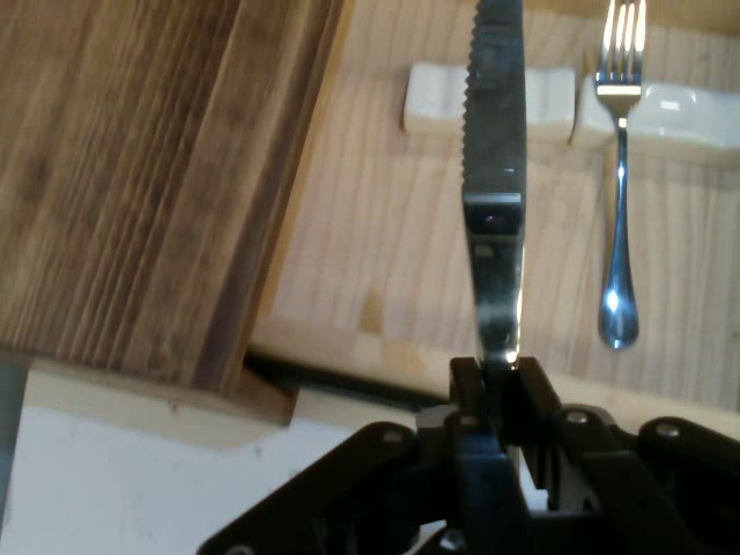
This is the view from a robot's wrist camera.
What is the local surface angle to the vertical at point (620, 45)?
73 degrees
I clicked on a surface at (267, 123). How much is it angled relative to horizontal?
1 degree
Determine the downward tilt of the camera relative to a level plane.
72 degrees
